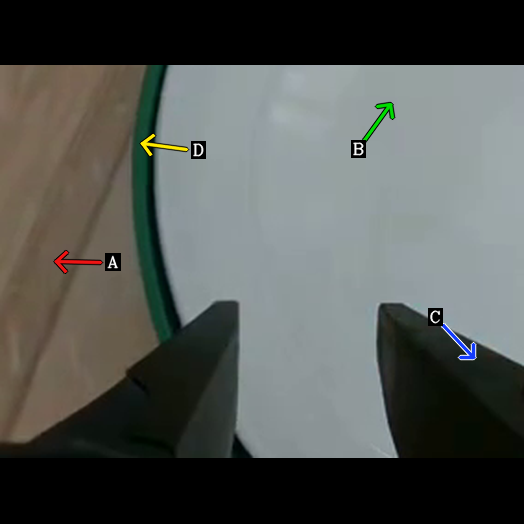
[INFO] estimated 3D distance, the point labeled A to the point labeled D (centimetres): 4.5
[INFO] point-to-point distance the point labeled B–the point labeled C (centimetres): 14.3
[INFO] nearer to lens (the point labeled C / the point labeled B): point labeled C
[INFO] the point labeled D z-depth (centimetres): 18.3
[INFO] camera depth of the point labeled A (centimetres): 18.4
